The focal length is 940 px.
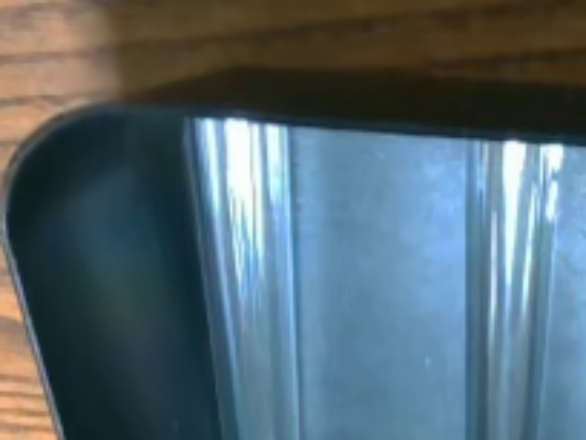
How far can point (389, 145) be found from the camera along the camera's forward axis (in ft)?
0.551

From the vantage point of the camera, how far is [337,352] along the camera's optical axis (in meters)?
0.189

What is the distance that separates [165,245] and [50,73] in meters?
0.036

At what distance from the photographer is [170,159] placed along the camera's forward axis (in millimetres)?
176

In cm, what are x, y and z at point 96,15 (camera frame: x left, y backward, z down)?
(3.2, -17.5, -3.4)

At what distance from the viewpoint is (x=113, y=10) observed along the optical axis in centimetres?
17.3

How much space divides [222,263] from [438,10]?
65mm

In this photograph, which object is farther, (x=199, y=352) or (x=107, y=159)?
(x=199, y=352)

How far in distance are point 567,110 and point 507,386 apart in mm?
60

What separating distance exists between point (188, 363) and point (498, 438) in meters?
0.063

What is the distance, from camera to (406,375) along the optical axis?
187mm

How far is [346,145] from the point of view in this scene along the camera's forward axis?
17.1 cm

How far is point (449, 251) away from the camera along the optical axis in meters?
0.173

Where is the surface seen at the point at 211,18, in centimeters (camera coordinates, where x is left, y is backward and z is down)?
(1.3, -16.8, -3.4)

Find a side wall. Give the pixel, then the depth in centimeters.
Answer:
[116,363], 17.4 centimeters

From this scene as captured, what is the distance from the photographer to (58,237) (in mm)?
157
